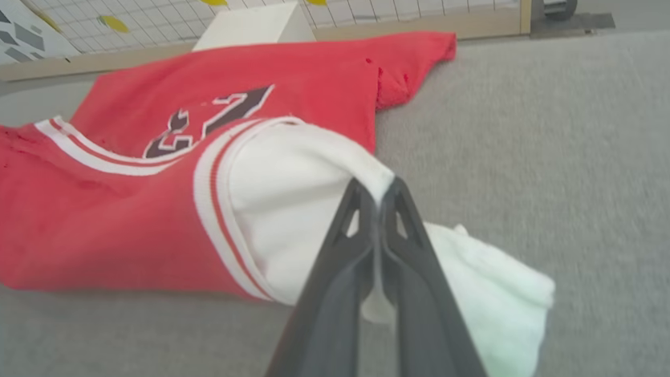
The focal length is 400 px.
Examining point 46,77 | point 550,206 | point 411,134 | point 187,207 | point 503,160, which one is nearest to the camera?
point 187,207

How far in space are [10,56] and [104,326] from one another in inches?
61.83

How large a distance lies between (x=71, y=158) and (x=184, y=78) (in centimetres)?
11.5

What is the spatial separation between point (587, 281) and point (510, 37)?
2.435 feet

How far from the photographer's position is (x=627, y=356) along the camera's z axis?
15.1cm

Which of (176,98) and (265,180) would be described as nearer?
(265,180)

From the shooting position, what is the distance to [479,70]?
26.7 cm

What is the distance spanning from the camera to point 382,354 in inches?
7.16

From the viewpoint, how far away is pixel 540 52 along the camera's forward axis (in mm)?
261

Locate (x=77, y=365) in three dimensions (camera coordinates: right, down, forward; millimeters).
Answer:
(-143, 98, 236)

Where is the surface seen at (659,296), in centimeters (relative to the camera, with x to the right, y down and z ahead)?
(13.5, 4.5, 15.8)

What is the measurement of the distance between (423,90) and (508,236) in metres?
0.125

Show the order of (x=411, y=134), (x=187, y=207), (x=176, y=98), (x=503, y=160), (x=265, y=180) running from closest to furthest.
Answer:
(x=265, y=180)
(x=187, y=207)
(x=503, y=160)
(x=411, y=134)
(x=176, y=98)

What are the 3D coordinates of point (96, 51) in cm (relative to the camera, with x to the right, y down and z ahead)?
(-71.9, -41.4, 119.9)

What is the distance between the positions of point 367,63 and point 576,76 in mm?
138

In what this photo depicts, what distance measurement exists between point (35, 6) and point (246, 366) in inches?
52.10

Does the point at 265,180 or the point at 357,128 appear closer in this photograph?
the point at 265,180

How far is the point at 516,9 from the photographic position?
715 millimetres

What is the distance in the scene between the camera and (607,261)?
0.171 meters

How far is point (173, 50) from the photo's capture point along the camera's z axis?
1.108 m

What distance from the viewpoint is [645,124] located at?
0.660 ft

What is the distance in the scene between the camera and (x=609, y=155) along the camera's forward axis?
198 mm

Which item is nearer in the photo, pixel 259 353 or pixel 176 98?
pixel 259 353
